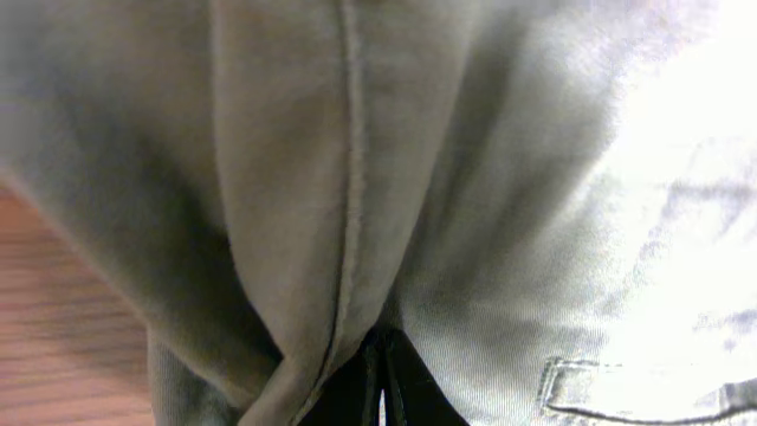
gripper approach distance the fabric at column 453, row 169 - 2.8 centimetres
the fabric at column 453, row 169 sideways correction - right by 2.0 centimetres
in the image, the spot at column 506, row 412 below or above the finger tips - below
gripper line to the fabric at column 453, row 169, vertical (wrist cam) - up by 3.7 centimetres
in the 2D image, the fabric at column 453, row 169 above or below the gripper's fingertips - above
